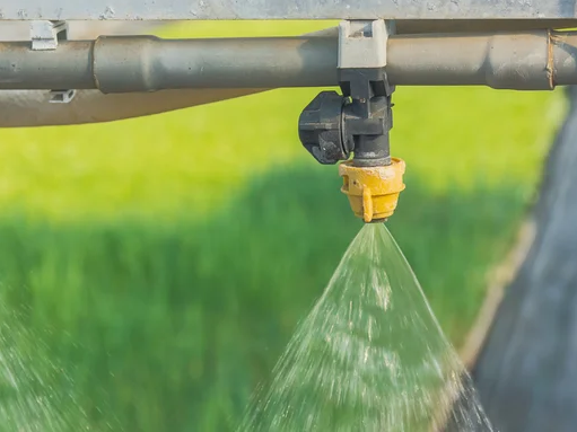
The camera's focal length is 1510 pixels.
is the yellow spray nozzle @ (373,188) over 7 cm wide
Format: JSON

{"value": false}

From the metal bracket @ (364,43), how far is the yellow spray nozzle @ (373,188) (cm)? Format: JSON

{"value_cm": 8.7}

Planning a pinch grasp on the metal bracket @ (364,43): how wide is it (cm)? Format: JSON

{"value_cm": 3.1}

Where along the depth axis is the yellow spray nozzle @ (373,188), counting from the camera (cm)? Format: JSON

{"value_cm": 84.2}

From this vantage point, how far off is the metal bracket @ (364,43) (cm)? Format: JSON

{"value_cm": 80.2}

